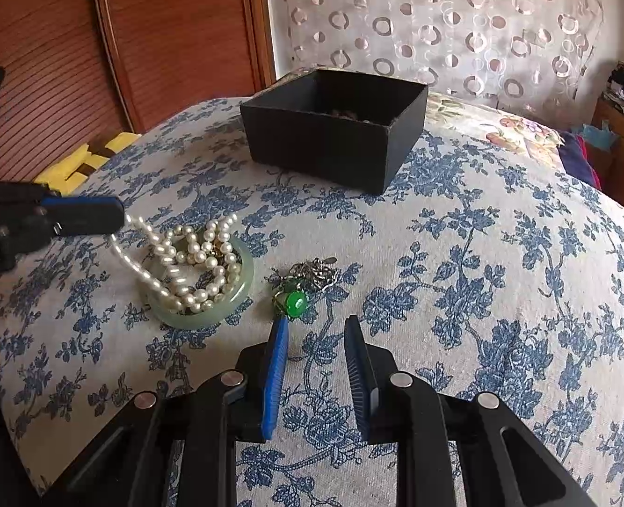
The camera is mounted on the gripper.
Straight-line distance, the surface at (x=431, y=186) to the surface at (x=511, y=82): one hundred ninety-eight centimetres.
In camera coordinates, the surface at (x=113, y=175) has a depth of twenty-eight centimetres.
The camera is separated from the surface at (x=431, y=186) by twenty-one centimetres.
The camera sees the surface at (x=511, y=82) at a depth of one hundred thirty-two centimetres.
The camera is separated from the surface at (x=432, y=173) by twenty-two centimetres.
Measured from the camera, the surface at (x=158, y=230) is twenty centimetres away.
